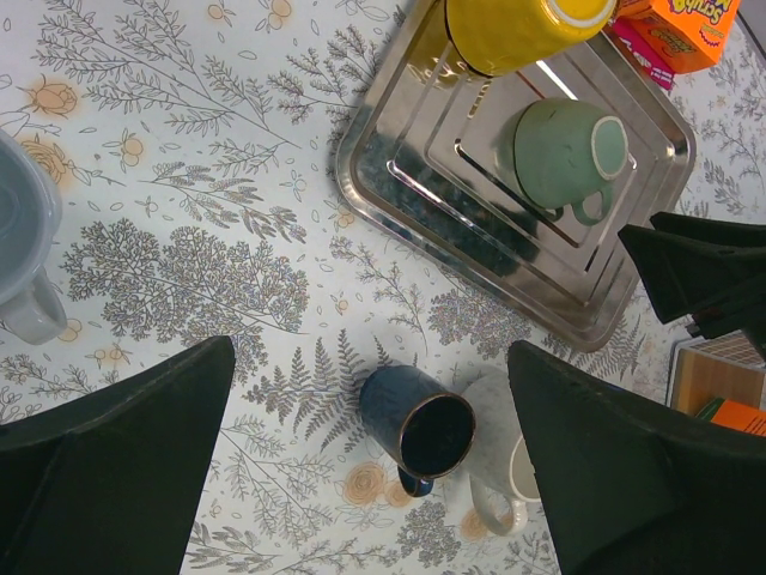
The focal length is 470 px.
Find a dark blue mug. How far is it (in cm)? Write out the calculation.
Pixel: (424, 424)
Edges: (367, 378), (455, 466)
Size in the image = √((455 − 367)² + (466 − 378)²) = 124 px
True size ≈ 9.2 cm
Depth = focal length × true size / size in the image = 470 × 9.2 / 124 = 34.9 cm
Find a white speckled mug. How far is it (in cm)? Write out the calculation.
Pixel: (498, 464)
Edges: (473, 382), (516, 532)
Size in the image = √((516 − 473)² + (532 − 382)²) = 156 px
True size ≈ 12.3 cm
Depth = focal length × true size / size in the image = 470 × 12.3 / 156 = 37.1 cm
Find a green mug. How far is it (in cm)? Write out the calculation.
Pixel: (570, 146)
Edges: (555, 210), (582, 102)
Size in the image = √((582 − 555)² + (210 − 102)²) = 111 px
True size ≈ 9.1 cm
Depth = focal length × true size / size in the image = 470 × 9.1 / 111 = 38.5 cm
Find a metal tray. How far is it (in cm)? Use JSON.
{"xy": [424, 164], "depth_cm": 36.7}
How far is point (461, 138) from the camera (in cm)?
37.8
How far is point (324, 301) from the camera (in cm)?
35.4
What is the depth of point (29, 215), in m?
0.20
